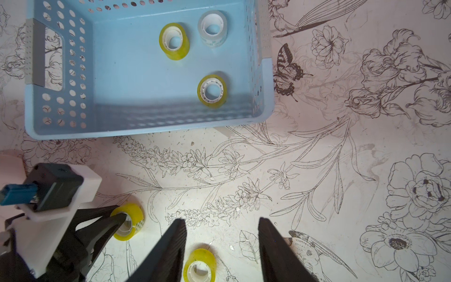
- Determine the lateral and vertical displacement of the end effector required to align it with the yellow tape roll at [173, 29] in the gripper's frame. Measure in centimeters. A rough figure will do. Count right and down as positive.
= [-8, -12]
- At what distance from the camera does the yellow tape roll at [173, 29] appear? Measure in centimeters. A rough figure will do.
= 25
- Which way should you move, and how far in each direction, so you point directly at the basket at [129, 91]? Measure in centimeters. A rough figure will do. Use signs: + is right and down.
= [-16, -3]
